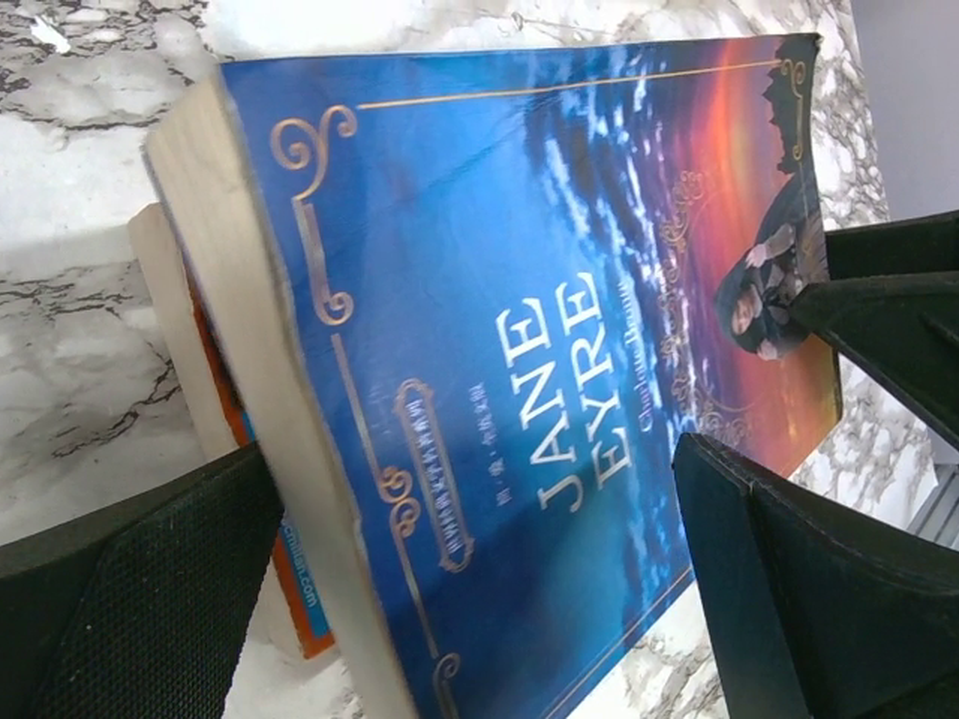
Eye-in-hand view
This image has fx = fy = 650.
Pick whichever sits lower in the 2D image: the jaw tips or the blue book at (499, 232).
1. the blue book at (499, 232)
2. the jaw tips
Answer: 2.
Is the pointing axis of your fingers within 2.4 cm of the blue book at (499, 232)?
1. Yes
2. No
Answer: 2.
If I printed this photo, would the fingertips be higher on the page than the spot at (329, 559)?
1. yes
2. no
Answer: 1.
